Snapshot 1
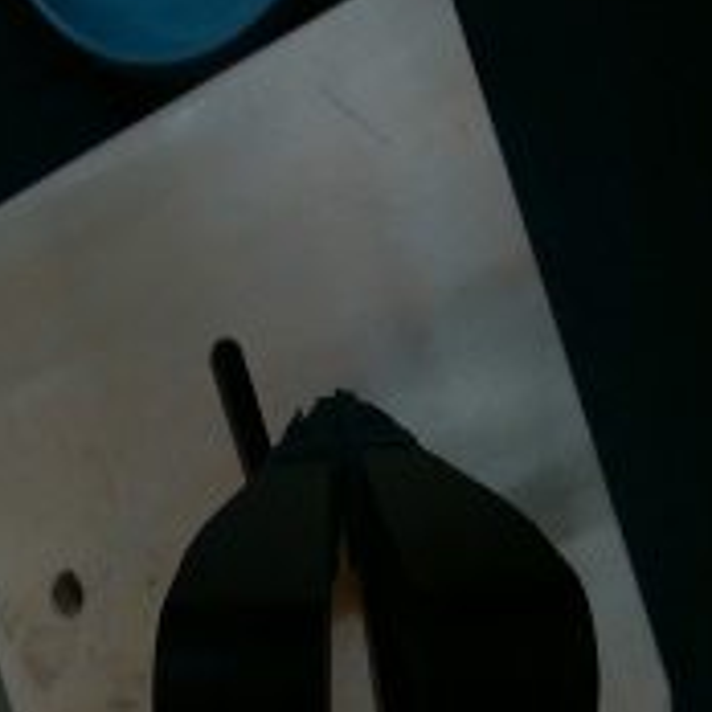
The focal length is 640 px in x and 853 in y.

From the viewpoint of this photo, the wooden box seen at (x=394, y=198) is 14.3 centimetres away.
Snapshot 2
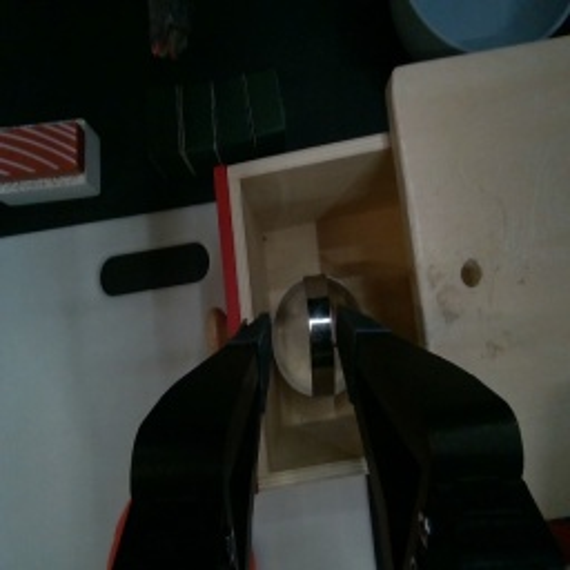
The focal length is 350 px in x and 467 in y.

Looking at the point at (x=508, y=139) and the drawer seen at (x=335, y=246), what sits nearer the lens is the point at (x=508, y=139).
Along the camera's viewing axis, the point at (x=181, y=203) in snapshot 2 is 24.5 centimetres out.
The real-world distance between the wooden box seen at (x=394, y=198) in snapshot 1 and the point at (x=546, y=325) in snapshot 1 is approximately 3.9 centimetres.
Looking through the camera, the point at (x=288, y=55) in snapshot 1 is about 14.3 centimetres away.
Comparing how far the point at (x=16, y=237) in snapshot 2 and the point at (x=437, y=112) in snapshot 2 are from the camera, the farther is the point at (x=16, y=237) in snapshot 2.
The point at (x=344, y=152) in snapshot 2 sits 16.1 centimetres from the camera.
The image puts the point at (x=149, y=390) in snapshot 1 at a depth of 14.2 centimetres.
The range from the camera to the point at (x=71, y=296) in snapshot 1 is 14.2 centimetres.
